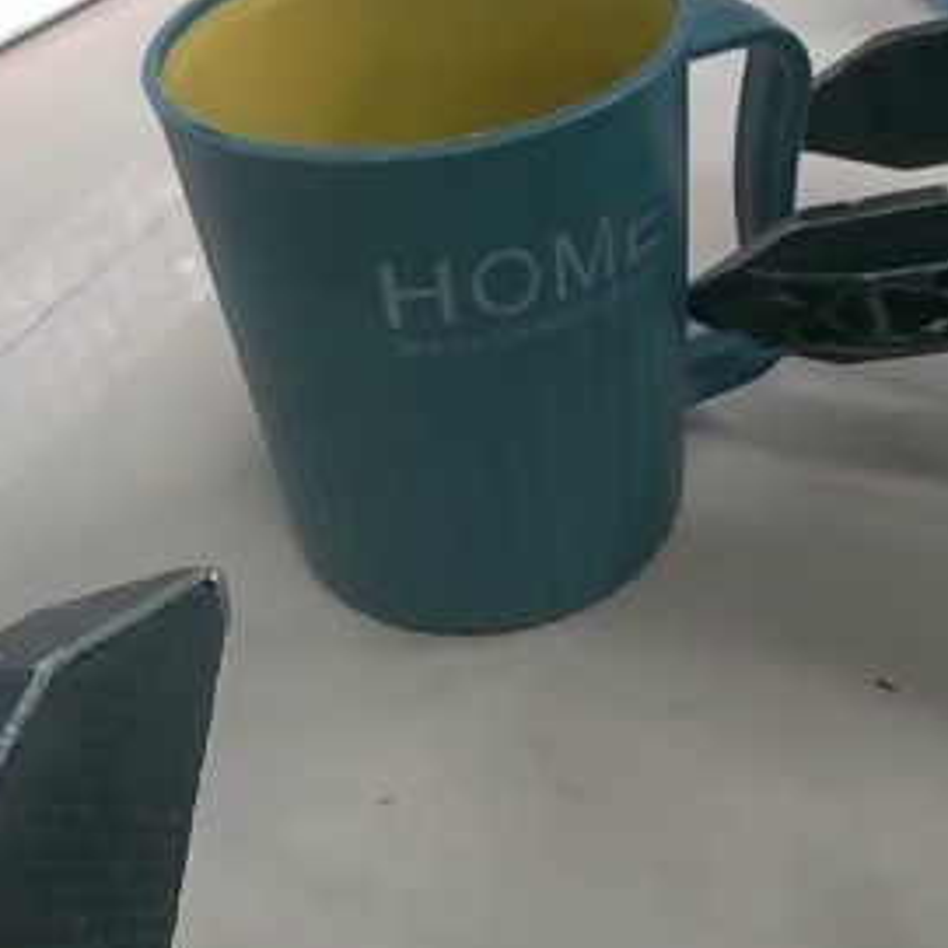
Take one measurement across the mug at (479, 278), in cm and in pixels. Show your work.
True size ≈ 7.2 cm
Edge pixels: (206, 267), (685, 288)
Size in pixels = √((685 − 206)² + (288 − 267)²) = 479 px
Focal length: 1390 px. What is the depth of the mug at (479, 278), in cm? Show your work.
Depth = focal length × true size ÷ size in pixels = 1390 × 7.2 ÷ 479 = 20.9 cm
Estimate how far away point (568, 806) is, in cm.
20.2
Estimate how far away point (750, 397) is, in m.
0.269
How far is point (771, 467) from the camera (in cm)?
25.4
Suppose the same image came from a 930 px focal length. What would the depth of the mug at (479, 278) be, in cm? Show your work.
Depth = focal length × true size ÷ size in pixels = 930 × 7.2 ÷ 479 = 14.0 cm
